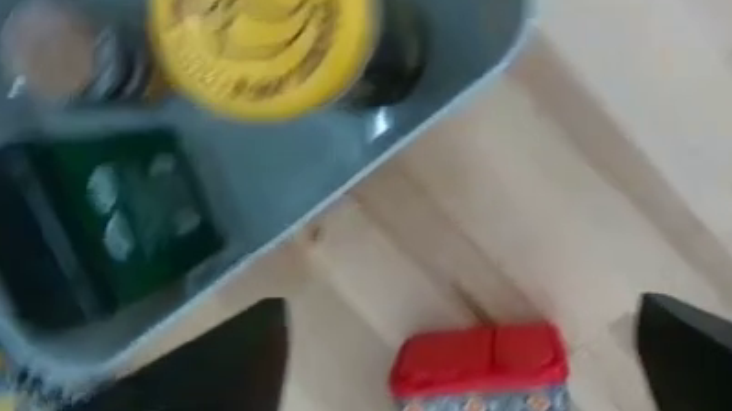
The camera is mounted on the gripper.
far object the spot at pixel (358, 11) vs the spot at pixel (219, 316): The spot at pixel (219, 316)
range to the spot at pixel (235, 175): 0.253 m
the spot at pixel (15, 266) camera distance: 0.183 m
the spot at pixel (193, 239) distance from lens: 0.234 m
